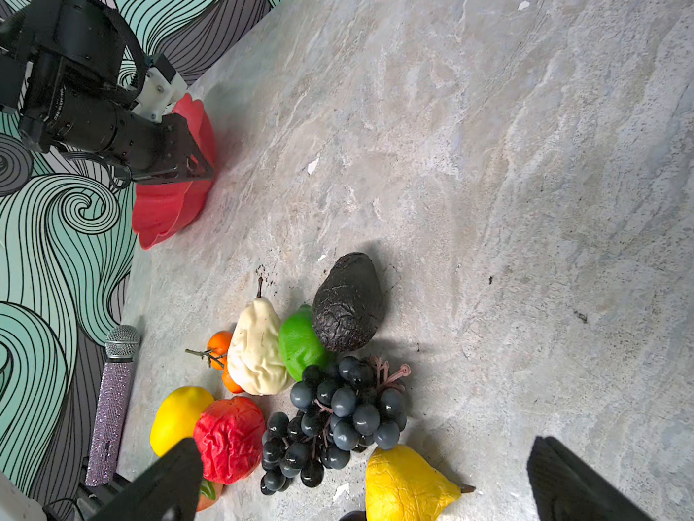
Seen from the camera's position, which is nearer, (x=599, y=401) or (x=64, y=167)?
(x=599, y=401)

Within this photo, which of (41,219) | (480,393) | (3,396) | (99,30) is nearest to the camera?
(480,393)

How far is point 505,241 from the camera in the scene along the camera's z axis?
236 millimetres

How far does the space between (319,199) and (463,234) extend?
0.179 meters

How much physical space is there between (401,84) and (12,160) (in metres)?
0.765

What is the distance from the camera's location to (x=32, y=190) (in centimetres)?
68.6

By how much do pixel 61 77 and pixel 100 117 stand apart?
1.50 inches

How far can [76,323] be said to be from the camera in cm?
70.6

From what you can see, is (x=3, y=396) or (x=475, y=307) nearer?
(x=475, y=307)

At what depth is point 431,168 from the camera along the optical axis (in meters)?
0.291

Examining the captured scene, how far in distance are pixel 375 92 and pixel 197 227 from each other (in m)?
0.372

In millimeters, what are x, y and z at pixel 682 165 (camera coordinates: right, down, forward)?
(191, -51, 179)

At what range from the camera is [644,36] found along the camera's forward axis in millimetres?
205

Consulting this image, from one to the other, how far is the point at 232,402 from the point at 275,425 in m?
0.094

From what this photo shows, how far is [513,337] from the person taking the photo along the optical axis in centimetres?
21.8

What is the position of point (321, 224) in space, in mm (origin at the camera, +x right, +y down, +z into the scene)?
(-26, -37, 370)

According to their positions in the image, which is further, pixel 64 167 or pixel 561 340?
pixel 64 167

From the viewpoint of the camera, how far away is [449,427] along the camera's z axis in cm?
23.4

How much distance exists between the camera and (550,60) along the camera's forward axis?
24.2 centimetres

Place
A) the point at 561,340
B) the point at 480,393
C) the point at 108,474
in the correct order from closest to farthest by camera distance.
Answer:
the point at 561,340 → the point at 480,393 → the point at 108,474

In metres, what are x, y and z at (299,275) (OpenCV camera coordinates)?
(-0.051, 0.016, 0.375)

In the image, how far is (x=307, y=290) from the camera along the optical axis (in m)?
0.362

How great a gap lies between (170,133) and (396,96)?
0.269m
